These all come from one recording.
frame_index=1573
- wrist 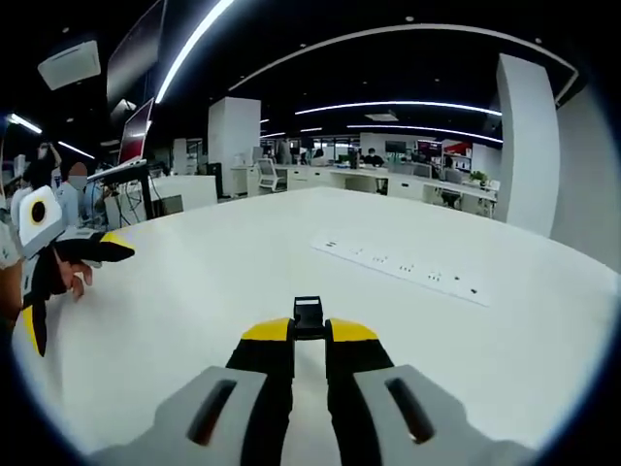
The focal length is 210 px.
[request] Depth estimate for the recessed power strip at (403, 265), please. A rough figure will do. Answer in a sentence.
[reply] The estimated depth of the recessed power strip at (403, 265) from the camera is 1 foot.
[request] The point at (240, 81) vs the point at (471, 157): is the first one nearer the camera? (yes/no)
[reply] yes
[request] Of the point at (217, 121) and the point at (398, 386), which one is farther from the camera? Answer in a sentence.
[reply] Of the pair the point at (398, 386) and the point at (217, 121), the one farther out is the point at (217, 121).
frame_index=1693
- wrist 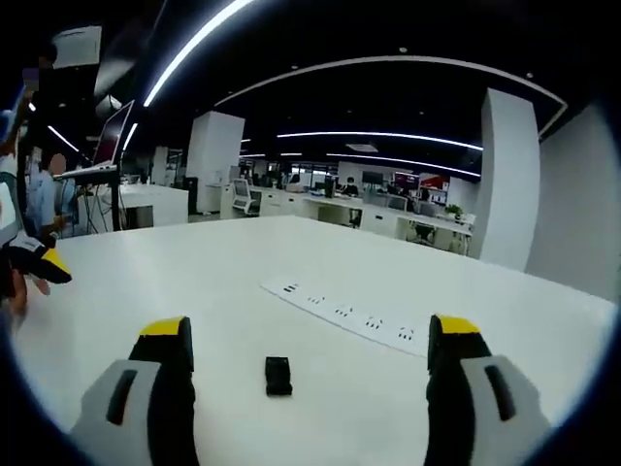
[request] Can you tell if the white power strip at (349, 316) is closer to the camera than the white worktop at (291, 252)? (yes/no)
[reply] yes
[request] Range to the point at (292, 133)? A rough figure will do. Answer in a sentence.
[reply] The point at (292, 133) appears at a camera distance of 16 feet.
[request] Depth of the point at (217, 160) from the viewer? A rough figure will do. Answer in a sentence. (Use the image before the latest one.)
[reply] The camera sees the point at (217, 160) at a depth of 14 feet.
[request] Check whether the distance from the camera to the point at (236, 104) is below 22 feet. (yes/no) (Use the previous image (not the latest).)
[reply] yes
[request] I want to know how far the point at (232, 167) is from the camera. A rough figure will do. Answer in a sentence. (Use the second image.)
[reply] In camera coordinates, the point at (232, 167) has a depth of 12 feet.
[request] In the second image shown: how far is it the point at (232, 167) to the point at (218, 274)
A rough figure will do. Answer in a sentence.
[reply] Measured point to point, the point at (232, 167) and the point at (218, 274) are 13 feet apart.
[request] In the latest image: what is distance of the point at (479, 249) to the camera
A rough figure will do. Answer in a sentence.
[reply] In camera coordinates, the point at (479, 249) has a depth of 6 feet.
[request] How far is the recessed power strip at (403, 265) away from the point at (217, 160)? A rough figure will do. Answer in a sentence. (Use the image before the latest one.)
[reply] The recessed power strip at (403, 265) and the point at (217, 160) are 17 feet apart.
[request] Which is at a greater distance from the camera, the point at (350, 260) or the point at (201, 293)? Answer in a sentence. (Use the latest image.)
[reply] Between the point at (350, 260) and the point at (201, 293), the greater distance from the camera belongs to the point at (350, 260).
